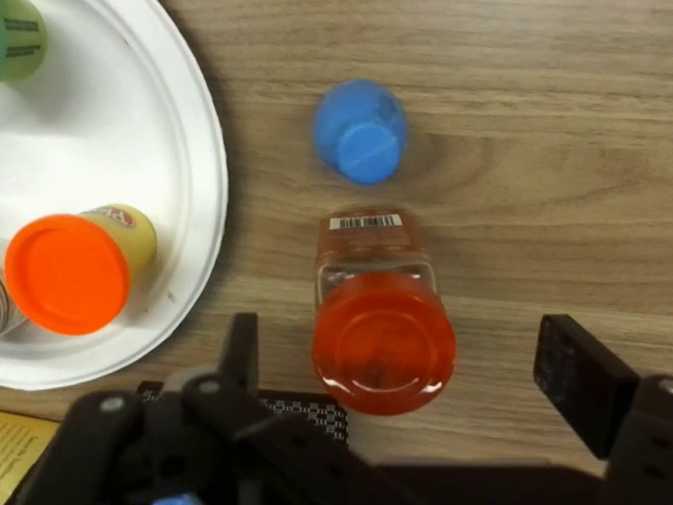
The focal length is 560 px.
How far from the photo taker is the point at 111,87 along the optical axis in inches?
9.79

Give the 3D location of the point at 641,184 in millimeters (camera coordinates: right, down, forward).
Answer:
(136, -30, 260)

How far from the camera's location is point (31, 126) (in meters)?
0.255

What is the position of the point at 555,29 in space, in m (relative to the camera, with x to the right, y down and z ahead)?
(0.091, -0.093, 0.241)

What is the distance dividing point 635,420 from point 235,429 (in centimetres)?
7.1

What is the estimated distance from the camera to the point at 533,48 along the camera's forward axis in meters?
0.244

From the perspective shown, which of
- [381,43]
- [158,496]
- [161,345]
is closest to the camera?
[158,496]

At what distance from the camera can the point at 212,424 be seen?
10.3 centimetres

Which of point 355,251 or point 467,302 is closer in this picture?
point 355,251

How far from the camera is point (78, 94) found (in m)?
0.250

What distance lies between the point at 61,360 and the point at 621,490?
0.864ft

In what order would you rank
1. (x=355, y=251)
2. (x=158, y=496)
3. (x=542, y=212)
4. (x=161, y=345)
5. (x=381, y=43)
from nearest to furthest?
(x=158, y=496) < (x=355, y=251) < (x=381, y=43) < (x=542, y=212) < (x=161, y=345)

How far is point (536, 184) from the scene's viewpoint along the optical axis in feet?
0.857

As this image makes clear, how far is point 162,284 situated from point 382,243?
0.116 metres

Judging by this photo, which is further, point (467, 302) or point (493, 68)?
point (467, 302)

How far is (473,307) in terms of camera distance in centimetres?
28.0

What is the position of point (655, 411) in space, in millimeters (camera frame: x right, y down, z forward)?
(60, 30, 110)

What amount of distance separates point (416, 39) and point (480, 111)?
4.2cm

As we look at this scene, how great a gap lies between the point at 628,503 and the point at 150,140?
0.234 metres

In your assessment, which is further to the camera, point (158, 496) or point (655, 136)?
point (655, 136)

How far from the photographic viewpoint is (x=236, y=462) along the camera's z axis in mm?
96

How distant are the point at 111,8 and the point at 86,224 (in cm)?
8.9

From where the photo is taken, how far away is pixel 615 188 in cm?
26.1
